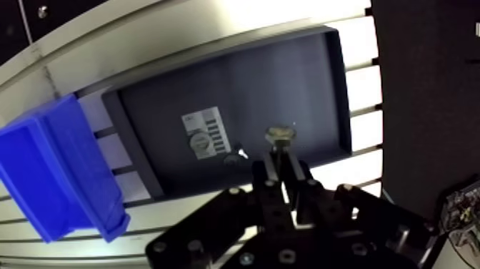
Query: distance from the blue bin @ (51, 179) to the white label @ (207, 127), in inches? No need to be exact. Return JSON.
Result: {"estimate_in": 9}
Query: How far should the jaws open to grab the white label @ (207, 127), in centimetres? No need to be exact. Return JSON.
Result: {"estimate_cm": 4}
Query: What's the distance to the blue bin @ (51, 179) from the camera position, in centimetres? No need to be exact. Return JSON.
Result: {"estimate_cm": 29}
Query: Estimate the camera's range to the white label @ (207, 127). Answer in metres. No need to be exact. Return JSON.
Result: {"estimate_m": 0.26}
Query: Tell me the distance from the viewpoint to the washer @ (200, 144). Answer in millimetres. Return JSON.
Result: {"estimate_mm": 270}
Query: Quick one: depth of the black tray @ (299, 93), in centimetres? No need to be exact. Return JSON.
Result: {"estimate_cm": 24}
